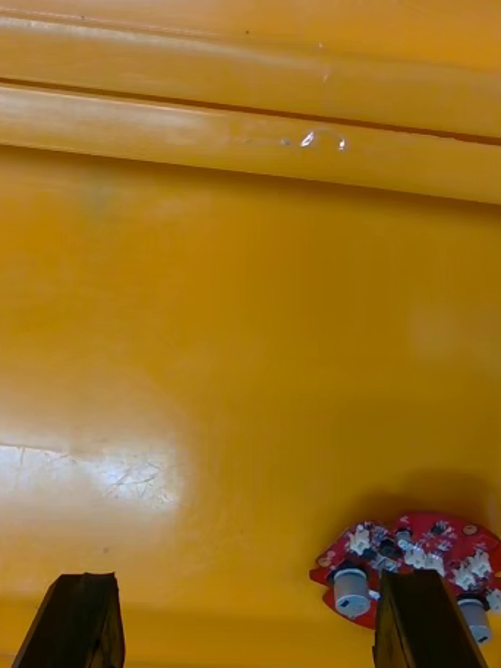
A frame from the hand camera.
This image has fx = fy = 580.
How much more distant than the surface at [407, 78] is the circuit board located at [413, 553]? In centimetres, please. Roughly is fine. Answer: 12 cm.
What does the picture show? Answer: A red circuit board with silver cylindrical parts and white connectors lies on a glossy orange-yellow surface, with two dark gripper fingers at the bottom edge.
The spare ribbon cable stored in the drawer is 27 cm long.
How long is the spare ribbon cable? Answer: The spare ribbon cable is 27 cm long.
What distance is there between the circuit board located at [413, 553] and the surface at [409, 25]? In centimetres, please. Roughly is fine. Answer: 22 cm.
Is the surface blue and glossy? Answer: No, it's glossy but orange-yellow.
